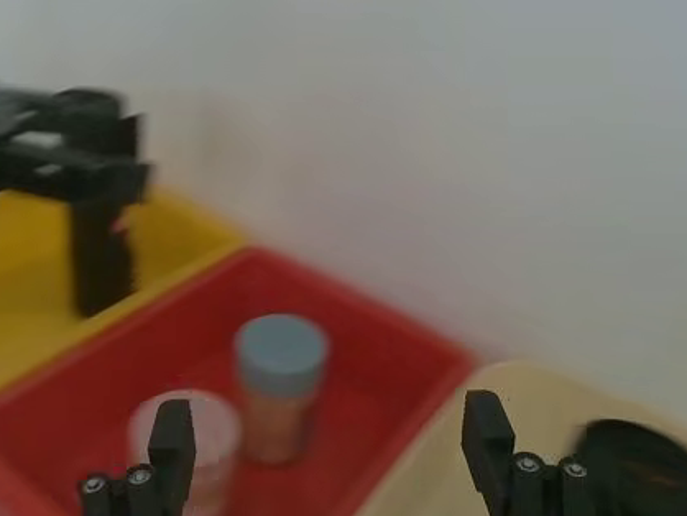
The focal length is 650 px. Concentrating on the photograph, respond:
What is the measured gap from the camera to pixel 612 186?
0.311 m

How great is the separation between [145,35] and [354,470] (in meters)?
0.317

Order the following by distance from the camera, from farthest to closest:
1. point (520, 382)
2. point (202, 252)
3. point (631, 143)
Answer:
point (202, 252) → point (520, 382) → point (631, 143)

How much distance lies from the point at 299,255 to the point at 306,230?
0.83 inches

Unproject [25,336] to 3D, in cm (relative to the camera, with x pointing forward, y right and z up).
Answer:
(43.9, -22.5, -5.5)

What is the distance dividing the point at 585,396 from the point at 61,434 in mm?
287

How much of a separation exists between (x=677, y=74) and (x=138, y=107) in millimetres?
350

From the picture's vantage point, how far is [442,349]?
0.379 m

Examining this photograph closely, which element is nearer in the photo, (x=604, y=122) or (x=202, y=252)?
(x=604, y=122)

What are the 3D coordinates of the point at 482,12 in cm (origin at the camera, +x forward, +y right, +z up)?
(31.1, 6.5, 11.6)

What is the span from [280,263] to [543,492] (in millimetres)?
295

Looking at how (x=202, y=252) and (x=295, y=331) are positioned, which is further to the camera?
(x=202, y=252)

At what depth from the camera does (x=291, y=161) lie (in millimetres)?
419

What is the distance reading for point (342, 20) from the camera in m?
0.355

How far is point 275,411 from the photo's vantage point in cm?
34.3

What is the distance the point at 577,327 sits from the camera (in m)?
0.351

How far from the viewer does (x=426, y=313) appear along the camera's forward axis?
405 mm

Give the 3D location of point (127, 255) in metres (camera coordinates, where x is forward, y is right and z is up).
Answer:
(0.409, -0.140, 0.002)

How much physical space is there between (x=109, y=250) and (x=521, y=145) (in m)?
0.250

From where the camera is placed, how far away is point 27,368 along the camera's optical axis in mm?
317

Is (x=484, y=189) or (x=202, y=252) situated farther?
(x=202, y=252)

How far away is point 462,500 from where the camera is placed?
1.213ft

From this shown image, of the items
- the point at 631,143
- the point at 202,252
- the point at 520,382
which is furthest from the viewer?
the point at 202,252
